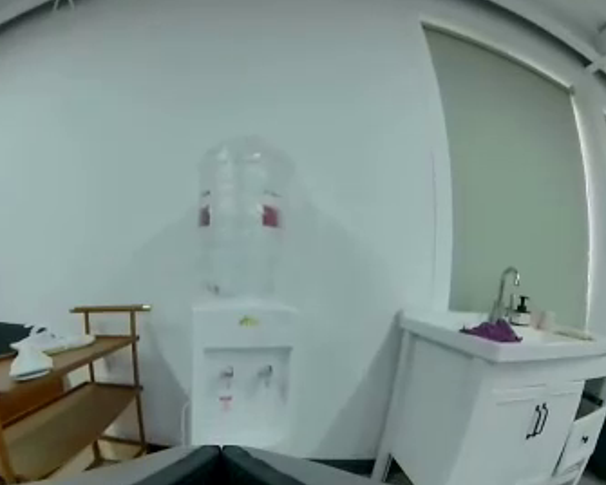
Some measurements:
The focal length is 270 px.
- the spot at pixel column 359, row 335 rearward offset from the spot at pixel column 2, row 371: 29.8 inches.
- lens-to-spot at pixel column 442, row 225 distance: 48.8 inches.
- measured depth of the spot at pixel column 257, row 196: 30.4 inches.
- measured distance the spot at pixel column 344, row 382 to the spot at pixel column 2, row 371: 47.8 inches.
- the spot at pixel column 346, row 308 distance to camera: 44.2 inches.
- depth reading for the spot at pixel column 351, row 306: 44.4 inches.
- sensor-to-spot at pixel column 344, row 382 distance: 42.6 inches.
